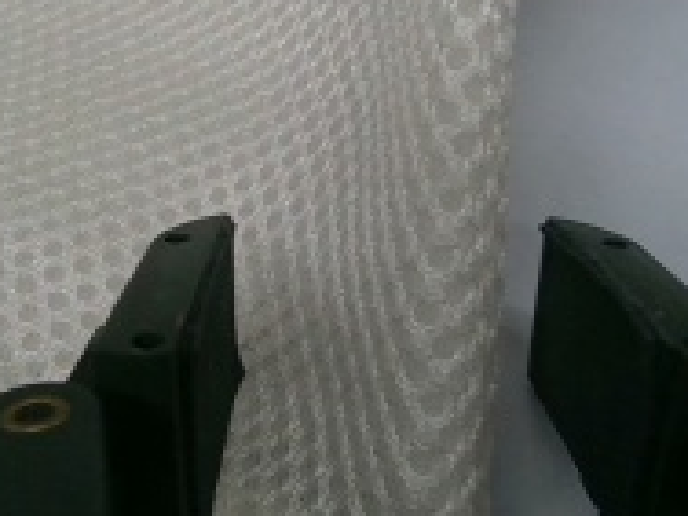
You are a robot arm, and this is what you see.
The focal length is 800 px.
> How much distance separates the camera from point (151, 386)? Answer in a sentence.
The estimated depth of point (151, 386) from the camera is 0.069 metres.
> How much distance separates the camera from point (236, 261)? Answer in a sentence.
The estimated depth of point (236, 261) from the camera is 0.106 metres.
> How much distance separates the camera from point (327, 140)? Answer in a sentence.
The estimated depth of point (327, 140) from the camera is 0.113 metres.
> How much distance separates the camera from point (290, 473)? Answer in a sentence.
The estimated depth of point (290, 473) from the camera is 0.091 metres.
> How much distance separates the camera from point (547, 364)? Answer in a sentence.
The estimated depth of point (547, 364) from the camera is 0.091 metres.
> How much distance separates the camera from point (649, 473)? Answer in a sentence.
The estimated depth of point (649, 473) from the camera is 0.074 metres.
